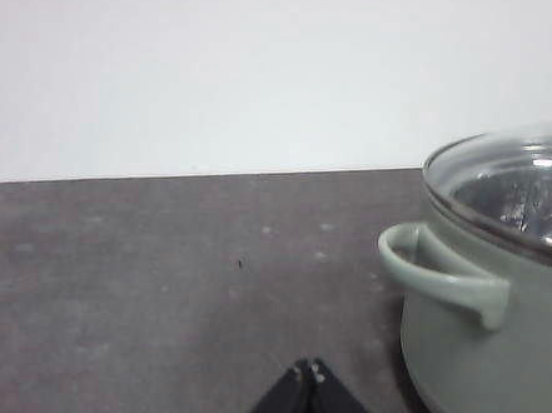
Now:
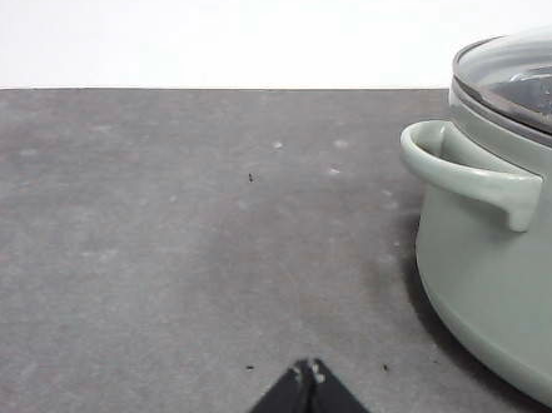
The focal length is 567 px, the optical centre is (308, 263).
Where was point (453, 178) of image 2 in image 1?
[428, 285]
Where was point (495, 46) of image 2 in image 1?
[463, 149]
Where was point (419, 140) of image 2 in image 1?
[396, 244]
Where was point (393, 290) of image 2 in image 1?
[381, 377]
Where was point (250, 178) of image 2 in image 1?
[240, 265]
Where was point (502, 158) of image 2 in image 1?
[472, 262]
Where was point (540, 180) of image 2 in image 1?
[508, 284]
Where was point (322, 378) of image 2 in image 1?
on the gripper
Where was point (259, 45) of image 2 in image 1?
[246, 134]
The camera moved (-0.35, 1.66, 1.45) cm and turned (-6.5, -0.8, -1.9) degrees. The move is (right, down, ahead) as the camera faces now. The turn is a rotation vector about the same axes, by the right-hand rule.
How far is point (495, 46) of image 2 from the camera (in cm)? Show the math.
In image 1: (463, 149)
Lens distortion: small
Without the rotation = (463, 149) rotated by (6.5, 0.8, 1.9) degrees = (481, 85)
Disparity in y = 85 - 46 = 39 px
Pixels from centre = 85 - 263 = -178 px
Depth = (focal length * move down - pixels from centre * move ahead) / disparity = (567 * 1.66 - (-178) * 1.45) / 39 = (941.22 - (-258.1)) / 39 = 1199.32 / 39 = 30.8 cm
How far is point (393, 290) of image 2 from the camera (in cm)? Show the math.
In image 1: (381, 377)
Lens distortion: small
Without the rotation = (381, 377) rotated by (6.5, 0.8, 1.9) degrees = (385, 314)
Disparity in y = 314 - 290 = 24 px
Pixels from centre = 314 - 263 = 51 px
Depth = (focal length * move down - pixels from centre * move ahead) / disparity = (567 * 1.66 - 51 * 1.45) / 24 = (941.22 - 73.95) / 24 = 867.27 / 24 = 36.1 cm
